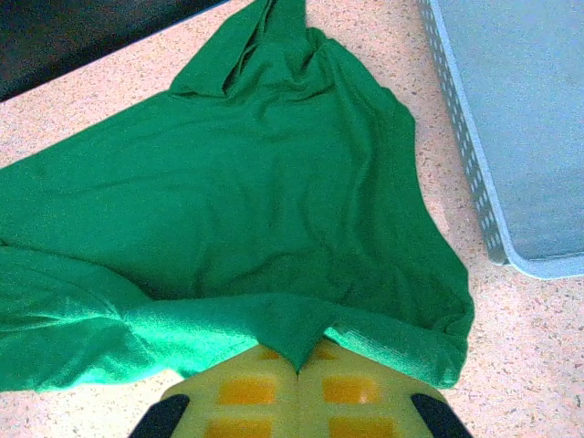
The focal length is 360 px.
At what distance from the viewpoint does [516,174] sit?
0.280 meters

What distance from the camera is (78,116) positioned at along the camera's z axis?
0.434m

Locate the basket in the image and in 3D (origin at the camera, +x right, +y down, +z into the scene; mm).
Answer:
(520, 119), at (184, -84, 287)

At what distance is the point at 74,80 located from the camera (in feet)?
1.468

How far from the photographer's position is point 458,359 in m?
0.257

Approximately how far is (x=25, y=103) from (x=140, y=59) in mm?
182

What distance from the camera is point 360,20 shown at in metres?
0.349

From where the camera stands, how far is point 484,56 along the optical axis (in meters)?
0.304

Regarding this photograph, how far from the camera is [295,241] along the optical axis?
0.320 metres

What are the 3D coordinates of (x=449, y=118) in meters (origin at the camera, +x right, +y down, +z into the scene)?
(0.135, -0.090, 0.307)

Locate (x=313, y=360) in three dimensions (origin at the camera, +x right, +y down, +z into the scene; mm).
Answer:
(4, 30, 76)

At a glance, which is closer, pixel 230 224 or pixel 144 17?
pixel 230 224

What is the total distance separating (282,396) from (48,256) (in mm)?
432

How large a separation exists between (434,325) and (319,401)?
23.4 cm

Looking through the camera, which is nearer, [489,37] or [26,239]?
[489,37]

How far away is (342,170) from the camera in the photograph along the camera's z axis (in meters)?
0.320

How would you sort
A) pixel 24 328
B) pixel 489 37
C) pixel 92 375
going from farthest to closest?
1. pixel 24 328
2. pixel 92 375
3. pixel 489 37

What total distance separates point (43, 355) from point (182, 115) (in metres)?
0.289
